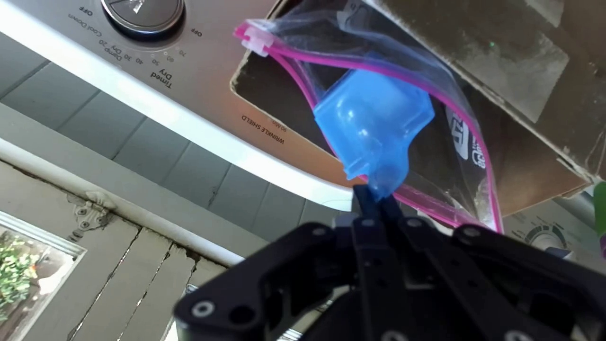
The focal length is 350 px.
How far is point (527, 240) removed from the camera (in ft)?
1.524

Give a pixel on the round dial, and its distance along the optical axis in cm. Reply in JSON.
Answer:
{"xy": [147, 16], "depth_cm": 30.8}

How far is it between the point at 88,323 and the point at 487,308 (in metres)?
0.497

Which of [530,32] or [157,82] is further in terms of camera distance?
[157,82]

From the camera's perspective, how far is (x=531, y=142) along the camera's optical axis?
0.263m

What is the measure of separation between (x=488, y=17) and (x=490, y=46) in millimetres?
16

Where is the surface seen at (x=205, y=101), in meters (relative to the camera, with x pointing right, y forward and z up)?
(-0.099, 0.342, 0.069)

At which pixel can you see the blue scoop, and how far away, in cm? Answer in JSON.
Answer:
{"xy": [374, 114], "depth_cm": 15.3}

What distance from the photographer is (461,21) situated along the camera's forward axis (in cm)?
19.0

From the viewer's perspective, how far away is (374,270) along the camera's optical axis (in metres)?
0.094

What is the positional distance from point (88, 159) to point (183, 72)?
0.791 feet

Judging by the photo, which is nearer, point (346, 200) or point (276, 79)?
point (276, 79)

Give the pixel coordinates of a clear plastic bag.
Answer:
(464, 142)

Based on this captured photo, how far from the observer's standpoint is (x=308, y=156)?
0.374 meters

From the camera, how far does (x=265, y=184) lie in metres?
0.683

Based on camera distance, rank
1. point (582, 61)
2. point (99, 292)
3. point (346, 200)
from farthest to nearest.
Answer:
point (99, 292), point (346, 200), point (582, 61)

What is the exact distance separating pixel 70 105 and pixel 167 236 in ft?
0.868

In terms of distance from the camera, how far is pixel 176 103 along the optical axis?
33.5 centimetres

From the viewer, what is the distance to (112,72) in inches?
12.67

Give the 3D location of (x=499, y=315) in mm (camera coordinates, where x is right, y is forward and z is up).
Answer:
(42, 75, -31)
